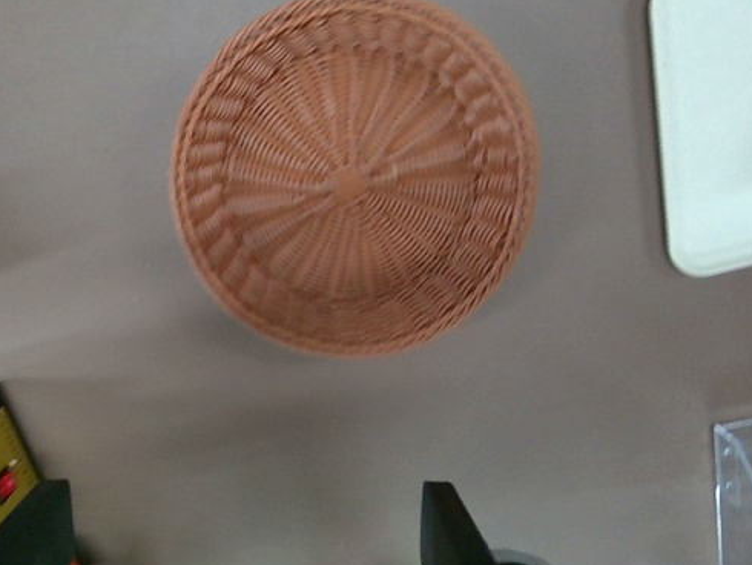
**Give the horizontal offset in the image from the fingertips to the basket at pixel x=355, y=152.**
right 0.065 meters

**In the gripper's own coordinates, how far up or down is the basket at pixel x=355, y=152 from its approach axis?**
up 0.118 meters

**How far must I push the gripper forward so the fingertips line up with the basket at pixel x=355, y=152?**
about 0.367 meters

